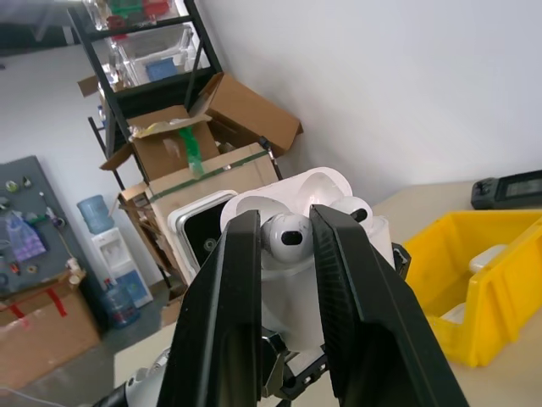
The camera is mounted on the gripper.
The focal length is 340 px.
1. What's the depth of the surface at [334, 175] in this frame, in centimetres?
12.6 centimetres from the camera.
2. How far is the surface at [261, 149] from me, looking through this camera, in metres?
Around 1.240 metres.
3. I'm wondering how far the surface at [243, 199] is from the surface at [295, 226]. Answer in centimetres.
Estimated: 3.8 centimetres.
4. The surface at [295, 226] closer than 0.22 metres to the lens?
yep
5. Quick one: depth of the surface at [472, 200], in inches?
Roughly 24.2 inches.
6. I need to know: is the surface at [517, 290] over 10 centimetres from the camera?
yep
